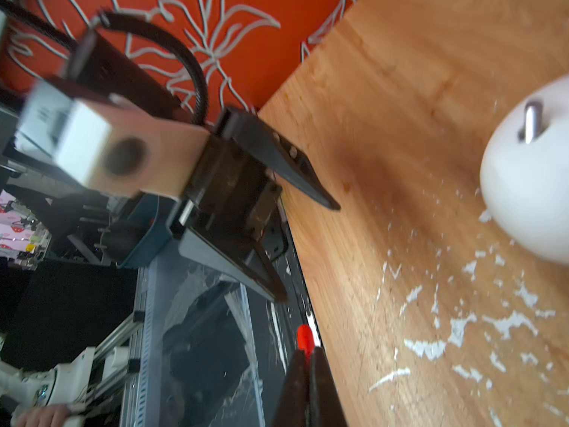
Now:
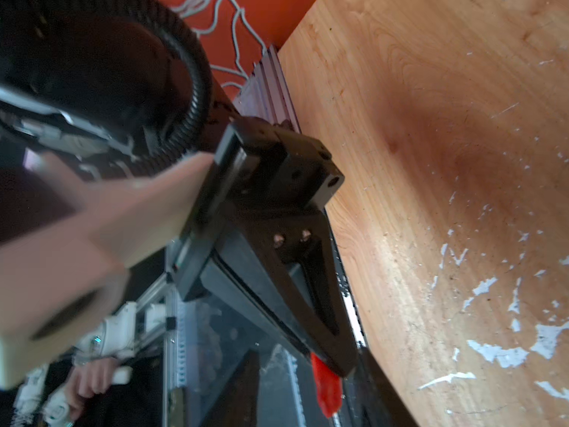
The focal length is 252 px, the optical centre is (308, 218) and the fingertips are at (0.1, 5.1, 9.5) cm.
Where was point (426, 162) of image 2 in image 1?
[370, 199]
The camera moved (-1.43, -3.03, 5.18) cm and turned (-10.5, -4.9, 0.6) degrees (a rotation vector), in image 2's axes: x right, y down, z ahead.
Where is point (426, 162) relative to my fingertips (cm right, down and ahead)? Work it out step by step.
In image 1: (370, 199)
Lens distortion: small
With the camera's turn undone = (370, 199) rotated by (10.5, 4.9, -0.6) degrees = (395, 149)
Disparity in x = 395 - 426 = -31 px
Pixels from centre = 395 - 308 = 87 px
Depth = (focal length * move right - pixels from centre * move ahead) / disparity = (252 * (-1.43) - 87 * 5.18) / (-31) = (-360.36 - 450.66) / (-31) = -811.02 / (-31) = 26.2 cm
Right of the camera ~ 12.3 cm
Down from the camera ~ -5.4 cm
From the fingertips = (right, down, depth) - fingertips = (12.3, -5.4, 26.2) - (0.1, 5.1, 9.5) = (12.2, -10.5, 16.7) cm
Would the fingertips close on that exact spot? no
